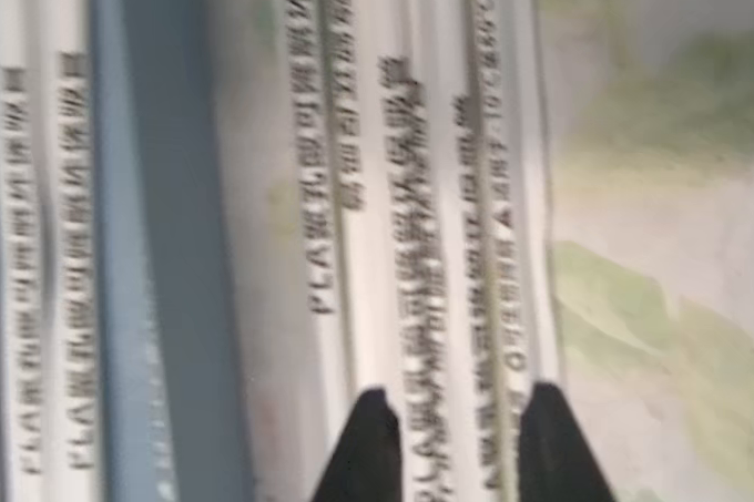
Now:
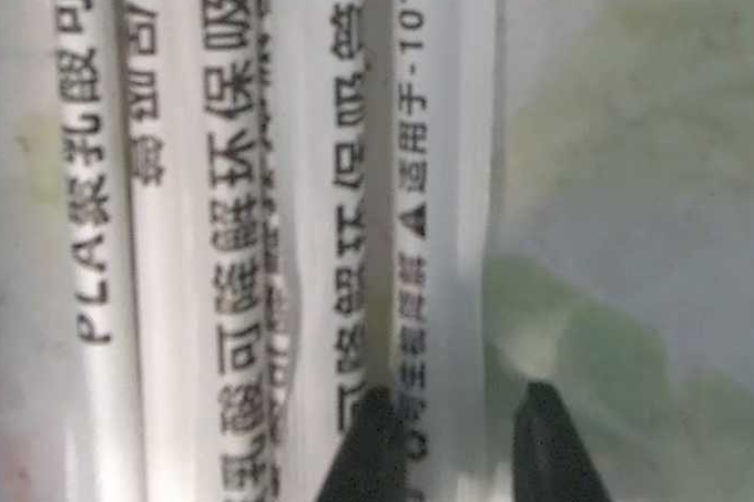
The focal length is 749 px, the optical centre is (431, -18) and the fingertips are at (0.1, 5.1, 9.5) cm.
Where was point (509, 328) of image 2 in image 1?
[564, 285]
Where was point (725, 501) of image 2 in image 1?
[715, 392]
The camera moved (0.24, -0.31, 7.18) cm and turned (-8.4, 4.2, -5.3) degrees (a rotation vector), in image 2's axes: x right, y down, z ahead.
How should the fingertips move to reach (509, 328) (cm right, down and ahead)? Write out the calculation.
Same point in image 1: (564, 285)
Lens distortion: small
Corrected for the turn = (564, 285) rotated by (8.4, -4.2, 5.3) degrees = (481, 169)
Disparity in y = 169 - 328 = -159 px
Pixels from centre = 169 - (-18) = 187 px
Depth = (focal length * move down - pixels from centre * move ahead) / disparity = (749 * (-0.31) - 187 * 7.18) / (-159) = (-232.19 - 1342.66) / (-159) = -1574.85 / (-159) = 9.9 cm
Right of the camera ≈ 1.0 cm
Down from the camera ≈ 4.2 cm
Offset = (right, down, depth) - fingertips = (1.0, 4.2, 9.9) - (0.1, 5.1, 9.5) = (0.9, -0.9, 0.4) cm
Between the fingers? maybe
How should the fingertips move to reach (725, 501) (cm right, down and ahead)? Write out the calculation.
Same point in image 1: (715, 392)
Lens distortion: small
Corrected for the turn = (715, 392) rotated by (8.4, -4.2, 5.3) degrees = (607, 271)
Disparity in y = 271 - 501 = -230 px
Pixels from centre = 271 - (-18) = 289 px
Depth = (focal length * move down - pixels from centre * move ahead) / disparity = (749 * (-0.31) - 289 * 7.18) / (-230) = (-232.19 - 2075.02) / (-230) = -2307.21 / (-230) = 10.0 cm
Right of the camera ≈ 3.9 cm
Down from the camera ≈ 6.5 cm
Offset = (right, down, depth) - fingertips = (3.9, 6.5, 10.0) - (0.1, 5.1, 9.5) = (3.8, 1.4, 0.5) cm
Between the fingers? maybe
